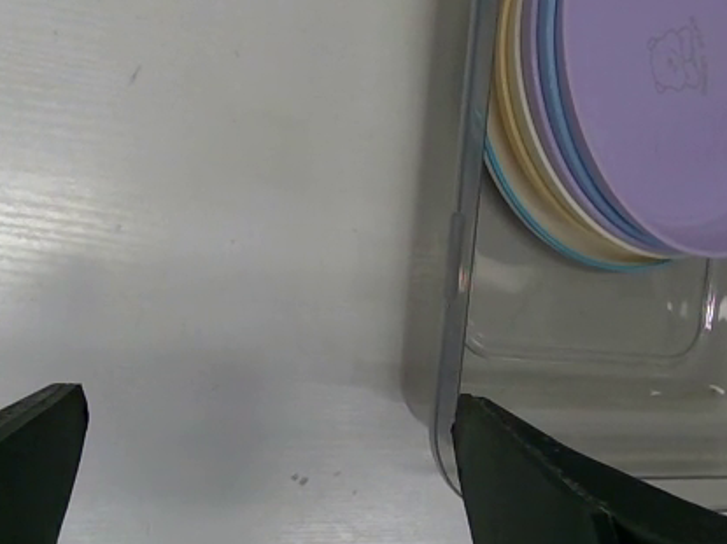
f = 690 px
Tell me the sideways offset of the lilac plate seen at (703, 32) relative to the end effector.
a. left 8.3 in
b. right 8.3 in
b
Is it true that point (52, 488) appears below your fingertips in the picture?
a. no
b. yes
b
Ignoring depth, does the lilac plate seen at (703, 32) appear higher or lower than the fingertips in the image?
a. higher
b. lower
a
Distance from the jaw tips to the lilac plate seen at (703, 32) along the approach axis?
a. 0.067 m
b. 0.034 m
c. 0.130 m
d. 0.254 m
d
